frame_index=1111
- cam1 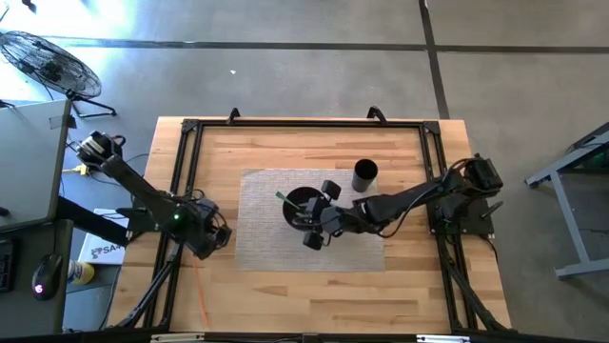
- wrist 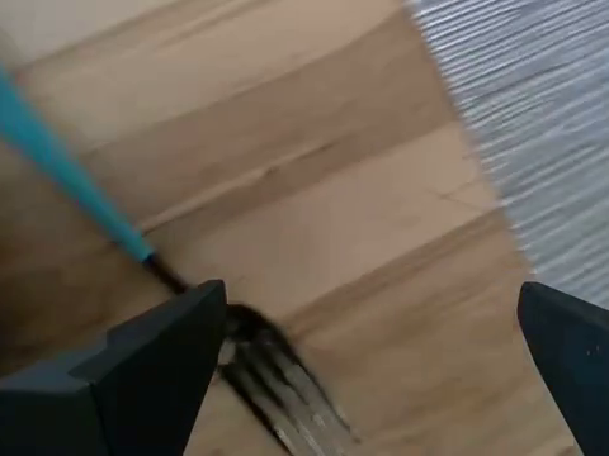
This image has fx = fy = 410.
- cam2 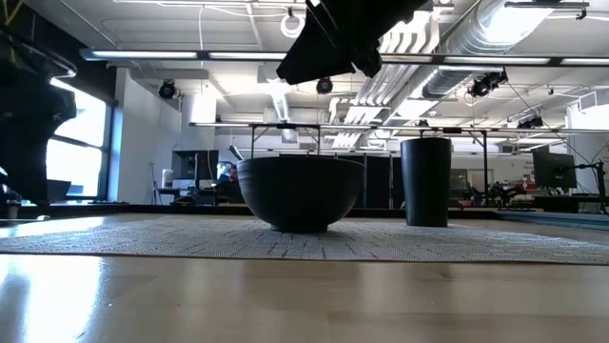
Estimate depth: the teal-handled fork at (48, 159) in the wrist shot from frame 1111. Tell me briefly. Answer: About 5.1 inches.
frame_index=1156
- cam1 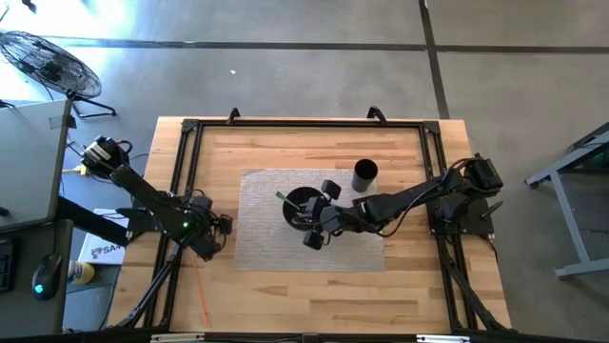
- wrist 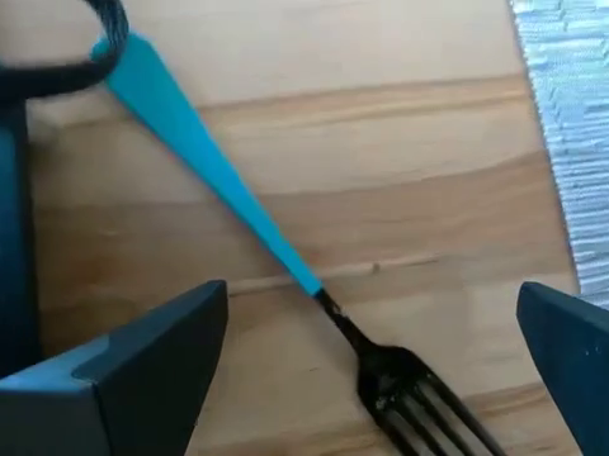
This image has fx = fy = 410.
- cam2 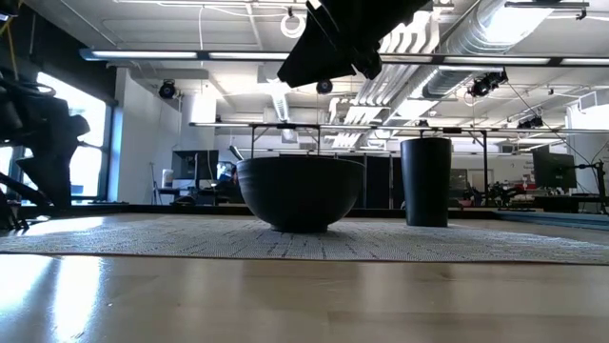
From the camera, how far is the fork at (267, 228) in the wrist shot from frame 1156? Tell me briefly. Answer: Looks like 5.0 inches.
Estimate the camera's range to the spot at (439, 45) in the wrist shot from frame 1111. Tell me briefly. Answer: Looks like 5.2 inches.
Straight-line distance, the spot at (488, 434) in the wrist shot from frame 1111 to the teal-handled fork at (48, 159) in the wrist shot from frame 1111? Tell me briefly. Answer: Around 6.7 inches.
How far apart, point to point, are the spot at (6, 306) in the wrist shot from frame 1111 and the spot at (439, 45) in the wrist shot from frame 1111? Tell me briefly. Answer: Around 6.2 inches, point to point.
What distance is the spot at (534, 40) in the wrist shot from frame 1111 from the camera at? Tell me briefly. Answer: Looks like 5.3 inches.
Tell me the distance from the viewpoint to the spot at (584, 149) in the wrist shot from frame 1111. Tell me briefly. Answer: It's 5.3 inches away.
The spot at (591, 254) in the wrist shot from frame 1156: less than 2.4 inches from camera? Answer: No.
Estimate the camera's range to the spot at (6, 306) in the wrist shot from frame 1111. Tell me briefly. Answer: It's about 5.2 inches away.
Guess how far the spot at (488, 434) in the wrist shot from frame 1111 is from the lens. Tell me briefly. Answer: I'd say 5.4 inches.
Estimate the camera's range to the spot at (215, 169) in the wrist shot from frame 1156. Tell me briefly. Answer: It's roughly 5.1 inches from the lens.
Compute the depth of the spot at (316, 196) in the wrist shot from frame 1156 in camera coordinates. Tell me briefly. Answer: Roughly 5.1 inches from the viewpoint.
